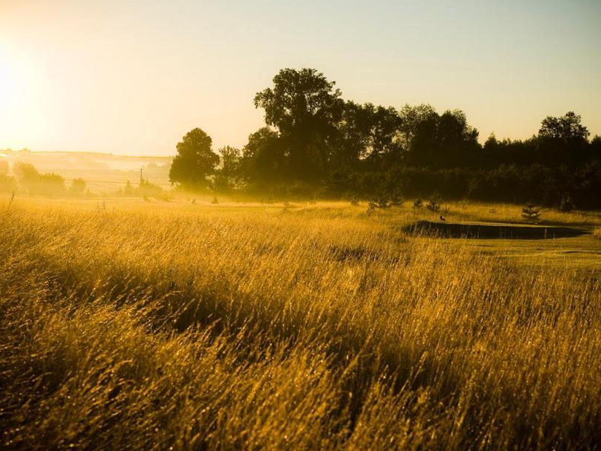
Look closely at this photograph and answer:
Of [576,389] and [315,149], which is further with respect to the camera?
[315,149]

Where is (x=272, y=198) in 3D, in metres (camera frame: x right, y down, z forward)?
(-2.39, -2.34, 40.35)

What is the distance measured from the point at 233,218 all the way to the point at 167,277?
12797 millimetres

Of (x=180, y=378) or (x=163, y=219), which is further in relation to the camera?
(x=163, y=219)

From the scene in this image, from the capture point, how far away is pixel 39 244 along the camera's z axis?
361 inches

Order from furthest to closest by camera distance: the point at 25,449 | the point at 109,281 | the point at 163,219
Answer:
1. the point at 163,219
2. the point at 109,281
3. the point at 25,449

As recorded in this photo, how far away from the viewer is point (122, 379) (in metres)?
3.66

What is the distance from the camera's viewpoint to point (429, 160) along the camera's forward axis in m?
55.9

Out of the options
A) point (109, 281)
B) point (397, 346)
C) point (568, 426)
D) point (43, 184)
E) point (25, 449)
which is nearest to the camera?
point (25, 449)

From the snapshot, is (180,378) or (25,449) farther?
(180,378)

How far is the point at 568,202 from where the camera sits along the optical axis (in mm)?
27799

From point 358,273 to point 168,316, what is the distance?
14.5ft

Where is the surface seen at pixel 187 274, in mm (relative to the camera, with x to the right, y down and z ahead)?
(-1825, 796, 7650)

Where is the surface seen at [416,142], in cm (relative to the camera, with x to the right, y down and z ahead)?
(1462, -1047, 5764)

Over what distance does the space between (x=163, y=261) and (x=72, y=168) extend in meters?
54.0

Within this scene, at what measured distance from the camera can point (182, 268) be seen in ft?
25.8

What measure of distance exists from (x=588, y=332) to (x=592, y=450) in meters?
1.89

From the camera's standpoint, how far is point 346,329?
562cm

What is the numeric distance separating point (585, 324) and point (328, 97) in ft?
159

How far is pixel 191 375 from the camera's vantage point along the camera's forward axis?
12.7 ft

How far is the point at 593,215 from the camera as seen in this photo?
25.7m

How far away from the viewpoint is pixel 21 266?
23.7 ft

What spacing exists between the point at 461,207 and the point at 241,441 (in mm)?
28509
